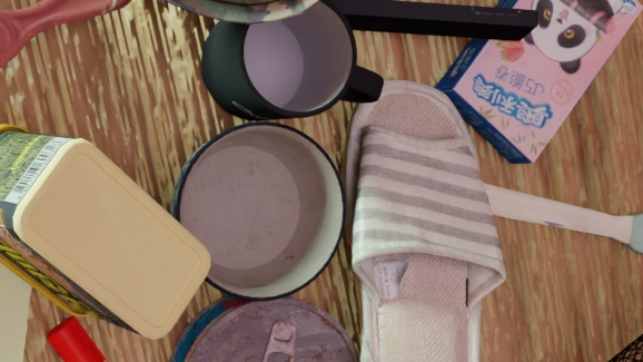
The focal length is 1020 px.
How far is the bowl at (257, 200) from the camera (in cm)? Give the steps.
Opposite edges: (257, 122), (257, 299)
Physical span ~ 11.8 cm
Apparent span = 299 - 122 = 177 px
Distance = focal length * physical span / apparent span = 1020 * 11.8 / 177 = 68.0 cm
